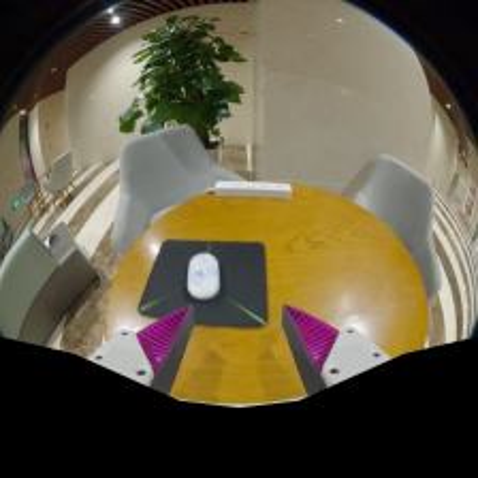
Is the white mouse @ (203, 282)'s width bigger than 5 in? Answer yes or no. No.
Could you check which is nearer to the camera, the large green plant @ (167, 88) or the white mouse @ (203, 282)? The white mouse.
